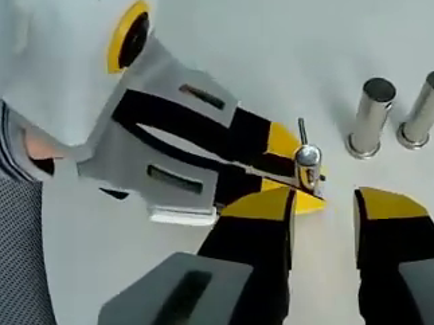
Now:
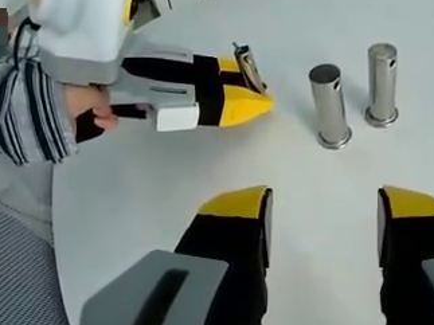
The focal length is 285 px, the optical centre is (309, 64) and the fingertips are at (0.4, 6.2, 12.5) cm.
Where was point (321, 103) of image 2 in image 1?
[366, 117]
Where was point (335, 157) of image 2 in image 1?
[358, 167]
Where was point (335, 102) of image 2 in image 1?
[379, 118]
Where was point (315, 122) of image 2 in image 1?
[347, 126]
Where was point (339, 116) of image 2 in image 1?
[376, 130]
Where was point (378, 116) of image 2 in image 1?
[410, 137]
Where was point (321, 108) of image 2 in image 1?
[364, 120]
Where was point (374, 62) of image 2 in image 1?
[428, 90]
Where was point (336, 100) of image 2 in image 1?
[381, 117]
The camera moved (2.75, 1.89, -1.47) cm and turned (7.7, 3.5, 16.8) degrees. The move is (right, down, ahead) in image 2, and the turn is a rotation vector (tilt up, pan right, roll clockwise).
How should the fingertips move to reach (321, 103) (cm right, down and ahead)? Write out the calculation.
Same point in image 1: (366, 117)
Lens distortion: small
Without the rotation = (366, 117) rotated by (-7.7, -3.5, -16.8) degrees = (368, 140)
Parallax in x = 368 − 321 = 47 px
Pixels from centre = 368 − 309 = 59 px
Depth = (focal length × move right − pixels from centre × move ahead) ÷ parallax = (285 × 2.75 − 59 × (-1.47)) ÷ 47 = (783.75 − (-86.73)) ÷ 47 = 870.48 ÷ 47 = 18.5 cm
Right of the camera = (x − centre x) × depth ÷ focal length = (321 − 309) × 18.5 ÷ 285 = 0.8 cm
Down from the camera = (y − centre y) × depth ÷ focal length = (103 − 64) × 18.5 ÷ 285 = 2.5 cm
From the fingertips = (right, down, depth) − fingertips = (0.8, 2.5, 18.5) − (0.4, 6.2, 12.5) = (0.4, -3.7, 6.0) cm
Between the fingers? no
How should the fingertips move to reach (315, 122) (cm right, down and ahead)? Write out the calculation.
Same point in image 1: (347, 126)
Lens distortion: small
Without the rotation = (347, 126) rotated by (-7.7, -3.5, -16.8) degrees = (353, 155)
Parallax in x = 353 − 315 = 38 px
Pixels from centre = 353 − 309 = 44 px
Depth = (focal length × move right − pixels from centre × move ahead) ÷ parallax = (285 × 2.75 − 44 × (-1.47)) ÷ 38 = (783.75 − (-64.68)) ÷ 38 = 848.43 ÷ 38 = 22.3 cm
Right of the camera ≈ 0.5 cm
Down from the camera ≈ 4.7 cm
From the fingertips = (right, down, depth) − fingertips = (0.5, 4.7, 22.3) − (0.4, 6.2, 12.5) = (0.1, -1.5, 9.8) cm
Between the fingers? no
